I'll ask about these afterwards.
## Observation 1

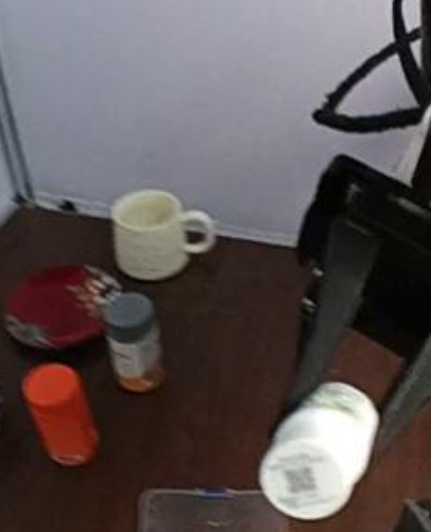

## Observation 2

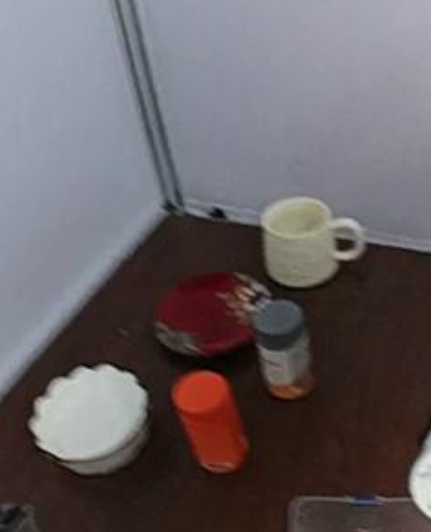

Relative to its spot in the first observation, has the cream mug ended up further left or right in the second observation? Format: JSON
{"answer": "right"}
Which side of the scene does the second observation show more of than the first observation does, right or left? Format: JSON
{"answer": "left"}
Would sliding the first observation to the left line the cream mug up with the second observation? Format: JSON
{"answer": "no"}
